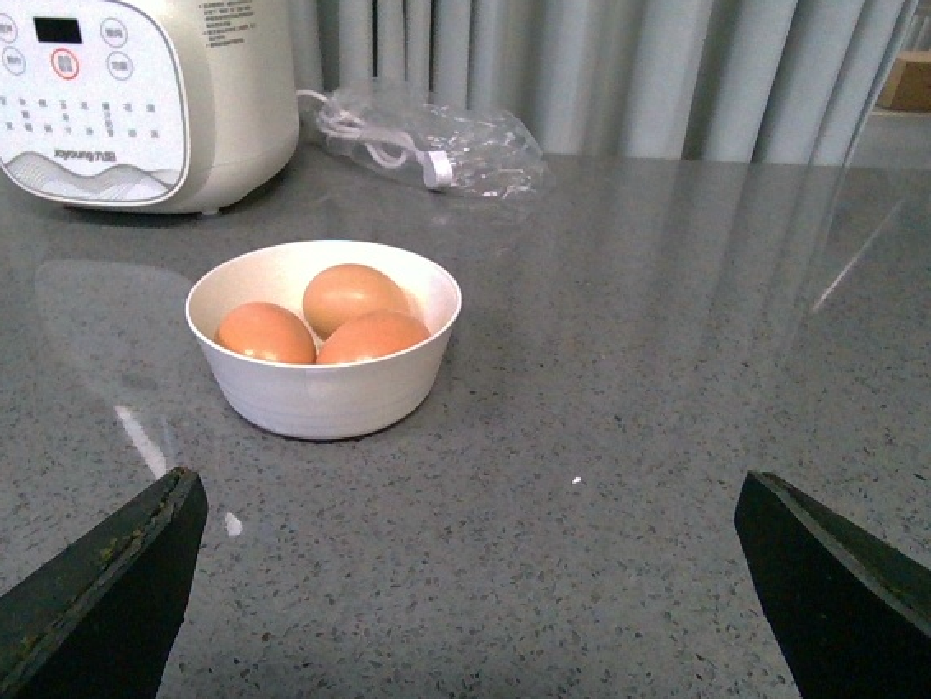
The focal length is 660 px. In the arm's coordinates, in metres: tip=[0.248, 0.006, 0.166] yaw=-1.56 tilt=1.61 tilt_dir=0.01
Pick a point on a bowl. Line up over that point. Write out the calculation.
Bowl: pixel (296, 400)
Spot straight below the gripper: below the image
Gap right in the image: about -0.052 m
Gap up in the image: about 0.132 m
Image right, in the arm's axes = (cos(yaw), sin(yaw)) = (cos(-1.56), sin(-1.56)) = (0.011, -1.000)
Image up, in the arm's axes = (-sin(yaw), cos(yaw)) = (1.000, 0.011)
Move = gap right * image right + gap up * image up = -0.052 * (0.011, -1.000) + 0.132 * (1.000, 0.011) = (0.131, 0.053) m
New position = tip + move = (0.248, 0.006) + (0.131, 0.053) = (0.379, 0.059) m
Length of the move = sqrt(0.131^2 + 0.053^2) = 0.141 m
Lined up already (within 0.02 m)? 0.141 >= 0.02, so no
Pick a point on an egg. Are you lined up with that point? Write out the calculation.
Egg: pixel (260, 329)
Spot straight below the gripper: below the image
Gap right in the image: about -0.069 m
Gap up in the image: about 0.161 m
Image right, in the arm's axes = (cos(yaw), sin(yaw)) = (cos(-1.56), sin(-1.56)) = (0.011, -1.000)
Image up, in the arm's axes = (-sin(yaw), cos(yaw)) = (1.000, 0.011)
Move = gap right * image right + gap up * image up = -0.069 * (0.011, -1.000) + 0.161 * (1.000, 0.011) = (0.160, 0.071) m
New position = tip + move = (0.248, 0.006) + (0.160, 0.071) = (0.408, 0.077) m
Length of the move = sqrt(0.160^2 + 0.071^2) = 0.175 m
Lined up (within 0.02 m)? 0.175 >= 0.02, so no
